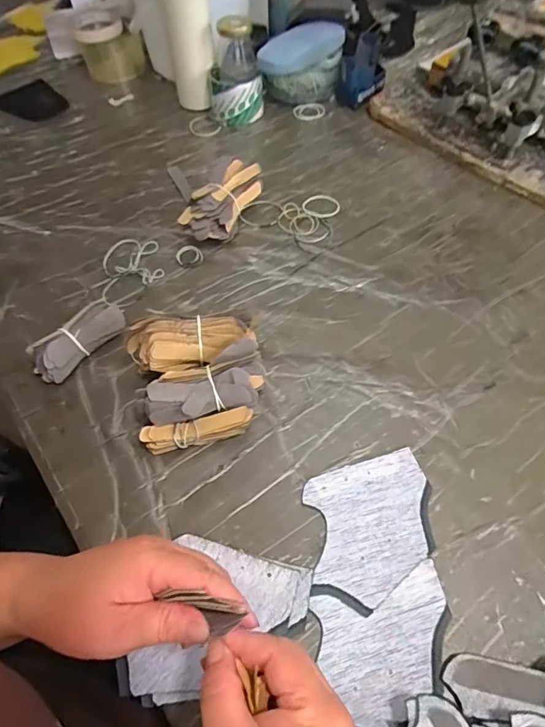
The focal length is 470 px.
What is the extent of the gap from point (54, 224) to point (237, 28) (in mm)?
373

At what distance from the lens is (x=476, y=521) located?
14.88 inches

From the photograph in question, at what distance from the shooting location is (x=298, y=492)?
0.396 metres

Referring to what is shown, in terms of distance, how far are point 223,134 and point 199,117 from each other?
56 mm

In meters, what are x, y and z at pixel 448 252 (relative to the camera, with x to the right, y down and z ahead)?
(0.209, -0.131, 0.563)

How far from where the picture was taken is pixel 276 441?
1.398 feet

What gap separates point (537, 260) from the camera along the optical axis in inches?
21.51

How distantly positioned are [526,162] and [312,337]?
0.403 metres

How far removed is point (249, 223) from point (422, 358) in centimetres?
28.8

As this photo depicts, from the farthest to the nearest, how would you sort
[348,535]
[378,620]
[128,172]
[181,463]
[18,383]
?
[128,172] > [18,383] > [181,463] > [348,535] > [378,620]

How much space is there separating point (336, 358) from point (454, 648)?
266 millimetres

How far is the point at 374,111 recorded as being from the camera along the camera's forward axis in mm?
722

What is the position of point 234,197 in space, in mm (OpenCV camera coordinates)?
(-47, -201, 575)

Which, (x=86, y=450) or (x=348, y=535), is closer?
(x=348, y=535)

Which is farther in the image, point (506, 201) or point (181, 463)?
point (506, 201)

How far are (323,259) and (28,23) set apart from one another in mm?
885

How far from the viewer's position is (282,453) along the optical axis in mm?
419

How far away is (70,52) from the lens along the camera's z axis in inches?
33.57

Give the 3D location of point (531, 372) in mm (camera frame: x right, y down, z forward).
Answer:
(253, 10, 458)

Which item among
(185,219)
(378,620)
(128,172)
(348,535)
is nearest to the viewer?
(378,620)

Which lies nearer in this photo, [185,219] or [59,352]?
[59,352]

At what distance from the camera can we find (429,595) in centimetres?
34.5

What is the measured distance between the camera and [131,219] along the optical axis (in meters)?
0.615
